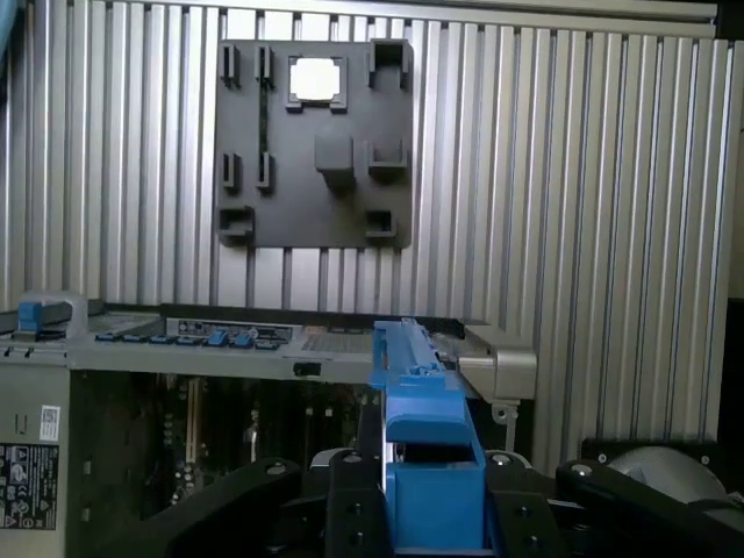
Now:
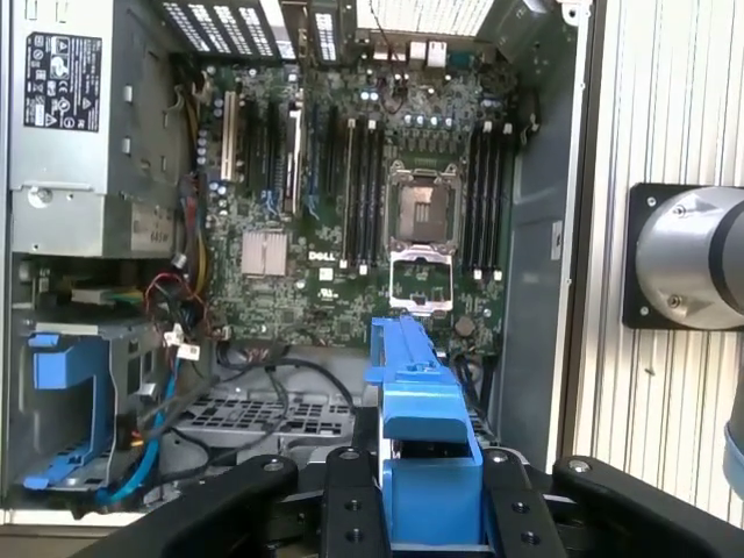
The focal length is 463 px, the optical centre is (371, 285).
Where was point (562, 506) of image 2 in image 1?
on the gripper
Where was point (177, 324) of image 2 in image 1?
out of view
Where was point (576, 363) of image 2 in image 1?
out of view
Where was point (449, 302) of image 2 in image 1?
out of view
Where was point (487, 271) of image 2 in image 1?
hidden
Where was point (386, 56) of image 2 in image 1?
hidden
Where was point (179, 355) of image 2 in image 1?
out of view
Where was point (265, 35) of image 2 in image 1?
hidden
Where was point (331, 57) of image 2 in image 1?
hidden
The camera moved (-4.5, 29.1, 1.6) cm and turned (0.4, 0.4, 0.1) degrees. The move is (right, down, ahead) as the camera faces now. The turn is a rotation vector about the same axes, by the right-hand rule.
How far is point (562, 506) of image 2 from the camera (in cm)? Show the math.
Same point in image 1: it moves with the camera, so can't triangulate
Depth ≈ 10.7 cm
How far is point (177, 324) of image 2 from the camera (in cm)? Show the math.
Same point in image 1: out of view, so can't triangulate
Depth ≈ 42.3 cm
